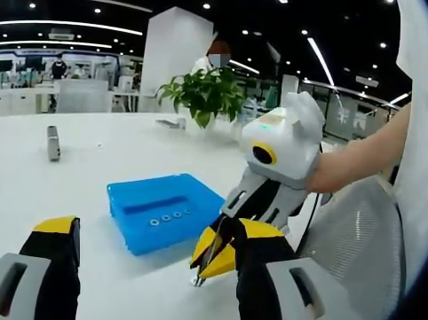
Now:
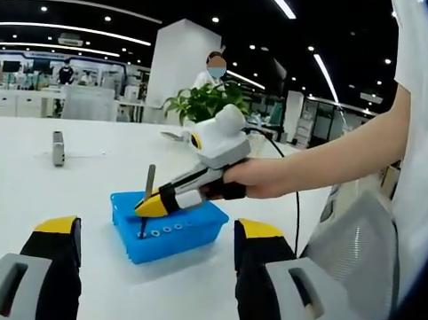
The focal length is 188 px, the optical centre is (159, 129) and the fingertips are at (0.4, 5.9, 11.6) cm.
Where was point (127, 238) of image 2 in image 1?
[125, 229]
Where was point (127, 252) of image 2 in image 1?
[126, 243]
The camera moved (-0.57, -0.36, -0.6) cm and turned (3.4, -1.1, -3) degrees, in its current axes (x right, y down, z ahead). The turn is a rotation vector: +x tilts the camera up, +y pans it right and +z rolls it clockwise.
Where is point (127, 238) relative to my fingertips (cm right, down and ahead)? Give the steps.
Same point in image 1: (125, 229)
Lens distortion: too large to triangulate
Estimated depth ≈ 20.9 cm
Right of the camera ≈ -4.1 cm
Down from the camera ≈ 14.0 cm
Offset = (right, down, depth) - fingertips = (-4.1, 14.0, 20.9) - (0.4, 5.9, 11.6) = (-4.5, 8.1, 9.3) cm
Between the fingers? no
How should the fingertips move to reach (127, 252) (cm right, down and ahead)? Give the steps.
Same point in image 1: (126, 243)
Lens distortion: too large to triangulate
Estimated depth ≈ 21.7 cm
Right of the camera ≈ -4.5 cm
Down from the camera ≈ 17.1 cm
Offset = (right, down, depth) - fingertips = (-4.5, 17.1, 21.7) - (0.4, 5.9, 11.6) = (-4.9, 11.2, 10.1) cm
Between the fingers? no
